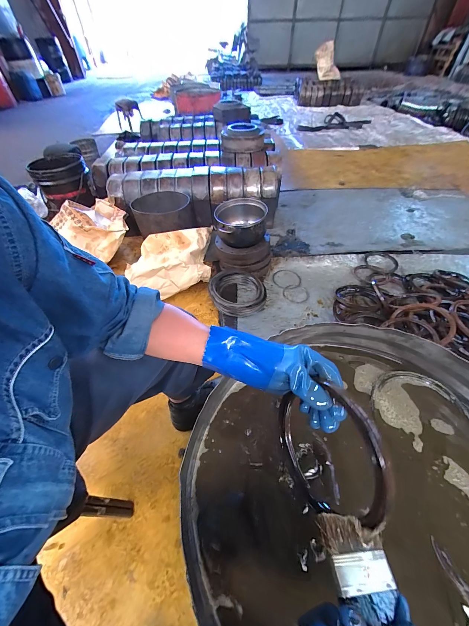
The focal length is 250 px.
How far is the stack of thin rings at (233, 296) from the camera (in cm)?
98.2
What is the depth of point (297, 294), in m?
1.074
